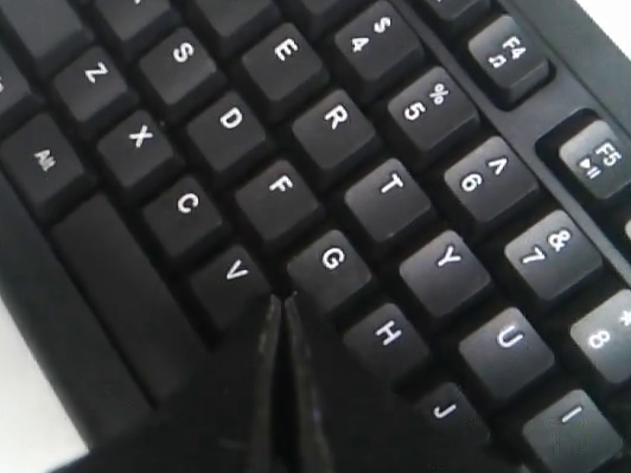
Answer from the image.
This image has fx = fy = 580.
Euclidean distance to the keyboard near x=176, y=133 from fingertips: 5.7 centimeters.
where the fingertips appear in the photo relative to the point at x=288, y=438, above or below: Above.
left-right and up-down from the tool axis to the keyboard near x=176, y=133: Left by 2.4 centimeters, then up by 4.2 centimeters.
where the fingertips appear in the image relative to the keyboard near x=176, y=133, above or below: Below.
